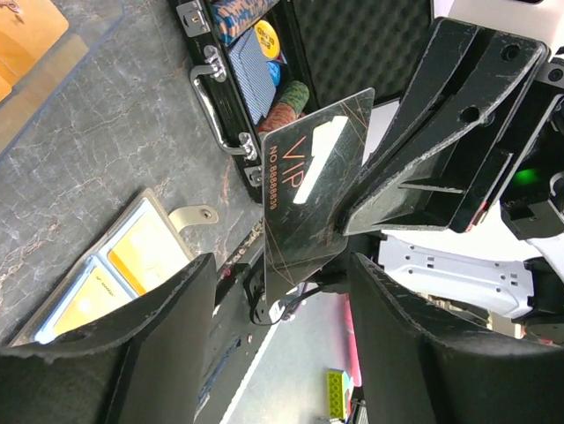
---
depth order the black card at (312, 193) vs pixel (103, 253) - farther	Pixel (103, 253)
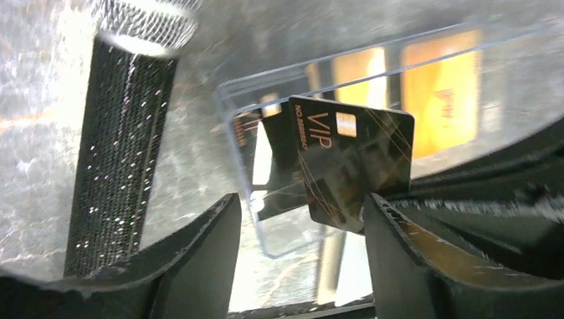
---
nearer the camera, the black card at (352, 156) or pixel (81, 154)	The black card at (352, 156)
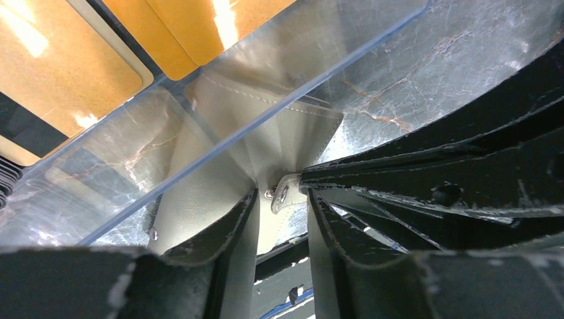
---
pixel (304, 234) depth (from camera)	0.23 metres
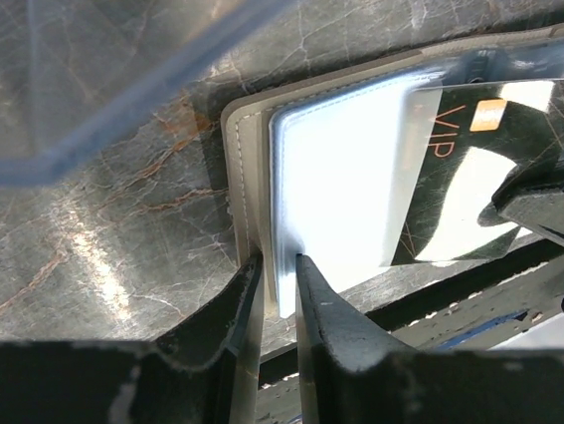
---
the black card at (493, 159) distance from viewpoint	0.14 metres
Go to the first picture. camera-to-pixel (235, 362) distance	0.46 metres
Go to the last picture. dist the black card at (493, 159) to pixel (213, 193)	0.09 metres
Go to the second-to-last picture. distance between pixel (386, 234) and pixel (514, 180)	0.08 metres
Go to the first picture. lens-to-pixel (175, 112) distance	0.37 metres
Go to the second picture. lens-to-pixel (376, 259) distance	0.12 metres
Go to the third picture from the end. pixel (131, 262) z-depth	0.08 metres
